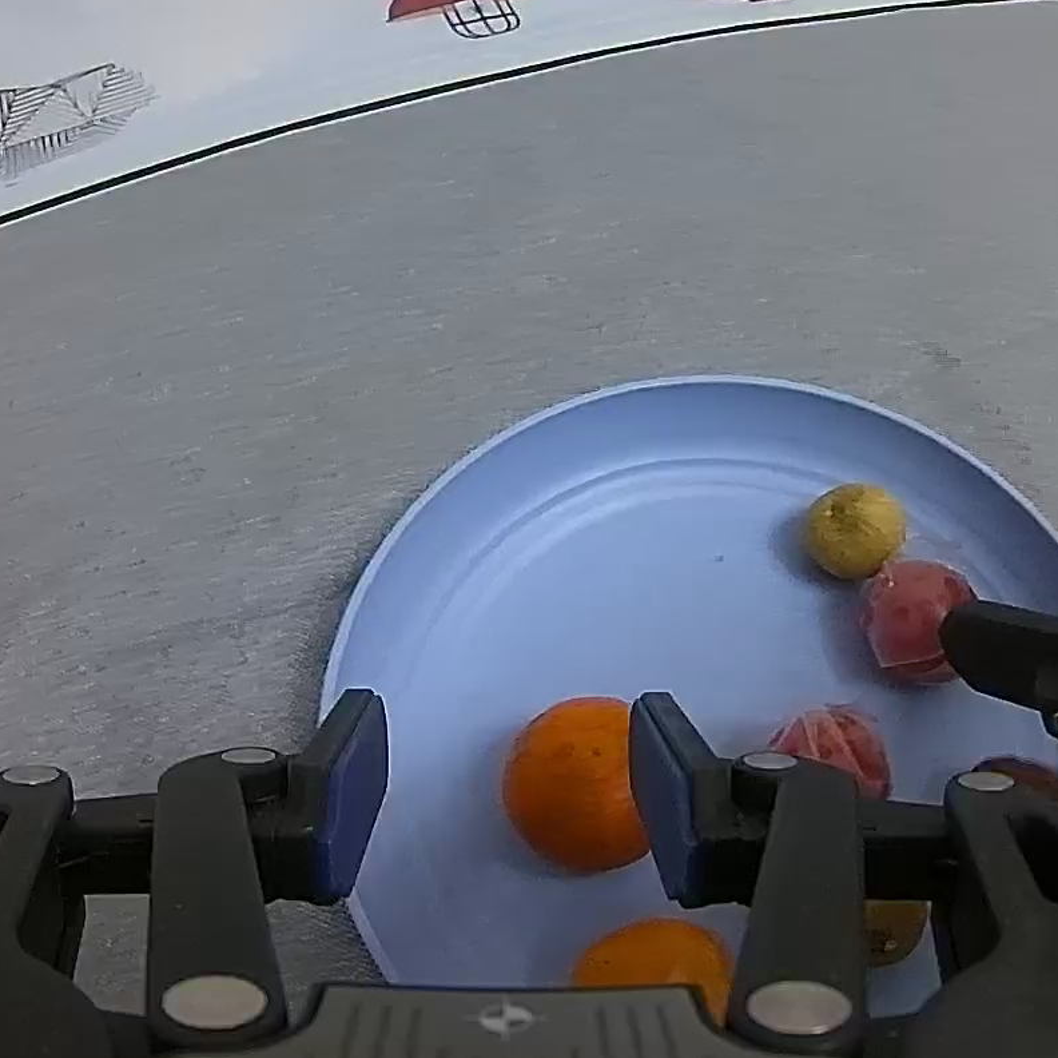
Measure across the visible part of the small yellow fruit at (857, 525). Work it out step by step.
Real size ≈ 2.7 cm
Opposite edges: (814, 564), (891, 497)
Size in the image = √((891 − 814)² + (564 − 497)²) = 102 px
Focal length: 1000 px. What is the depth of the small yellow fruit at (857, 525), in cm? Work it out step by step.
Depth = focal length × real size / size in the image = 1000 × 2.7 / 102 = 26.5 cm
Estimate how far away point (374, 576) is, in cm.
23.0
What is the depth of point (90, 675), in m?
0.24
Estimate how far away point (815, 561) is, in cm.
25.5
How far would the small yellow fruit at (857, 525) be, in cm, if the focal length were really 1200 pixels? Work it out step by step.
Depth = focal length × real size / size in the image = 1200 × 2.7 / 102 = 31.8 cm
